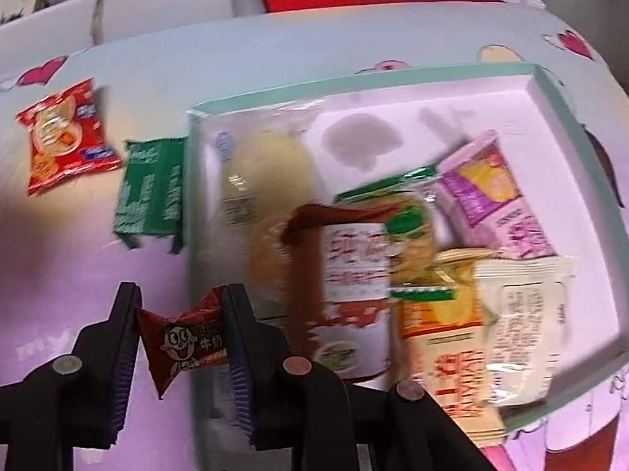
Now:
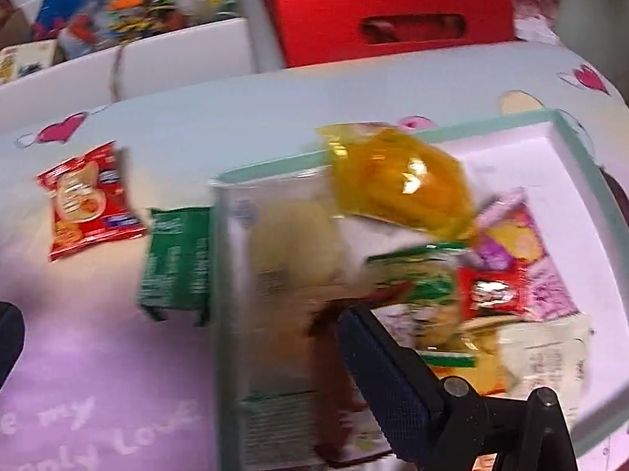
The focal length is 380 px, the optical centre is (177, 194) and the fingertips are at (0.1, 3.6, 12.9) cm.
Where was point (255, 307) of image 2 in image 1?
[227, 234]
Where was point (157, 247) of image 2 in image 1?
[132, 176]
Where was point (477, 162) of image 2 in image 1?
[455, 106]
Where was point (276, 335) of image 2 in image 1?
[248, 261]
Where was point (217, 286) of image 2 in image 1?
[190, 213]
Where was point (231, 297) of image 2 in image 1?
[204, 225]
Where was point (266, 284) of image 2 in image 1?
[239, 212]
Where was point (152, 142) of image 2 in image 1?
[131, 81]
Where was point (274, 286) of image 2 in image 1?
[246, 213]
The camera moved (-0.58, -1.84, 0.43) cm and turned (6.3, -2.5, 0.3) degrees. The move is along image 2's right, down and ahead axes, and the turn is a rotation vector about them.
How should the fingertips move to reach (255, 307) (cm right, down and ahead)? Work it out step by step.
Match in image 1: (227, 234)
Lens distortion: too large to triangulate
Estimated depth ~ 19.7 cm
Right of the camera ~ 4.3 cm
Down from the camera ~ 6.2 cm
Offset = (right, down, depth) - fingertips = (4.3, 6.2, 19.7) - (0.1, 3.6, 12.9) = (4.2, 2.6, 6.8) cm
If I closed now, would that point be between the fingertips? no
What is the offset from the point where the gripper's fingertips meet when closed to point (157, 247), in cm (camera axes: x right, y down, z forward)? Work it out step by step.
Match in image 1: (132, 176)
Lens distortion: small
Without the rotation = (132, 176) rotated by (-6.3, 2.5, -0.3) degrees = (149, 218)
Parallax in y = 218 - 247 = -29 px
Pixels from centre = 218 - 194 = 24 px
Depth = (focal length * move down - pixels from centre * move ahead) / parallax = (380 * (-1.84) - 24 * 0.43) / (-29) = (-699.2 - 10.32) / (-29) = -709.52 / (-29) = 24.5 cm
Right of the camera = (x - centre x) * depth / focal length = (157 - 177) * 24.5 / 380 = -1.3 cm
Down from the camera = (y - centre y) * depth / focal length = (247 - 194) * 24.5 / 380 = 3.4 cm
Offset = (right, down, depth) - fingertips = (-1.3, 3.4, 24.5) - (0.1, 3.6, 12.9) = (-1.4, -0.2, 11.6) cm
If I closed now, would that point be between the fingertips? no
